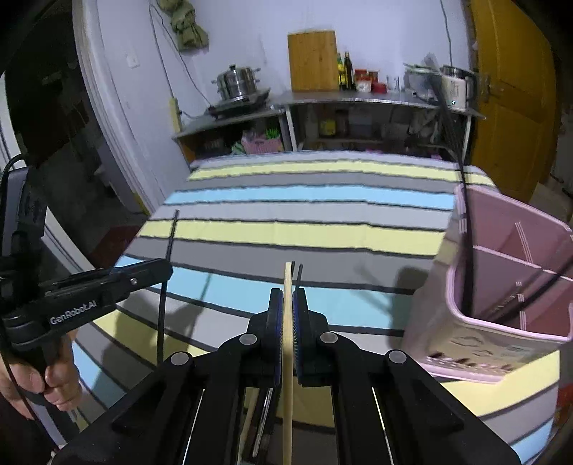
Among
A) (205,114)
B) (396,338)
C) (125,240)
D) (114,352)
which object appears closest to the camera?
(396,338)

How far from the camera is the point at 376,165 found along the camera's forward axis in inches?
16.27

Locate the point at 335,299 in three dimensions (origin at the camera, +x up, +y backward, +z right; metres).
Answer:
(-0.065, -0.230, 0.055)

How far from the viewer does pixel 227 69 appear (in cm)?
119.0

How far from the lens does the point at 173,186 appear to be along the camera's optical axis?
1278mm

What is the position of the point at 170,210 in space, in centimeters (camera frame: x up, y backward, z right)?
(6.4, -43.0, -24.7)

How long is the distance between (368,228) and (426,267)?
9.9cm

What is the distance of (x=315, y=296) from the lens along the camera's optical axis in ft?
0.778

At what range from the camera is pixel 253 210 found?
37.1 centimetres

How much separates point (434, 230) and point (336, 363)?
28.9 cm

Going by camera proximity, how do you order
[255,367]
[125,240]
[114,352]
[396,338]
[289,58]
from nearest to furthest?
1. [255,367]
2. [396,338]
3. [114,352]
4. [289,58]
5. [125,240]

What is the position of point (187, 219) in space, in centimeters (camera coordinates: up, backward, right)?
(3.9, -39.3, -18.6)

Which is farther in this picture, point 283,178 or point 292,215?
point 283,178

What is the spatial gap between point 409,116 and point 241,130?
43.14 inches

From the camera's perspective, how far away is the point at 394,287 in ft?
0.733

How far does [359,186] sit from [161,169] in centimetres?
123.2

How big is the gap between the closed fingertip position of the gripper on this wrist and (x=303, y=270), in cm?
13.8

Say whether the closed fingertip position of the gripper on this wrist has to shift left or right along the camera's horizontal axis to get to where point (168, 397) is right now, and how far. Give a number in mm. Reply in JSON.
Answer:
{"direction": "left", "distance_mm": 35}

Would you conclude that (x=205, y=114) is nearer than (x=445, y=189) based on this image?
No

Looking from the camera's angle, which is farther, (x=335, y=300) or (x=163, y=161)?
(x=163, y=161)

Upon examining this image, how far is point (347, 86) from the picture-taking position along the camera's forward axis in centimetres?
110.6

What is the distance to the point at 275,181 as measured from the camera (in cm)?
42.7

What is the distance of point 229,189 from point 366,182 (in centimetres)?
27.0

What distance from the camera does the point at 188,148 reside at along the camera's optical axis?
128.3cm

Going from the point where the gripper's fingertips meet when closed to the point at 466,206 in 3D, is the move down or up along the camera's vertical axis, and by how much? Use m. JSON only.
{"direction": "up", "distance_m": 0.056}

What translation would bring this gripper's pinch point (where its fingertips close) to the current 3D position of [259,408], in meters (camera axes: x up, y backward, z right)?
(-0.120, -0.031, -0.024)

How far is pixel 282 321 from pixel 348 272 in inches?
6.97
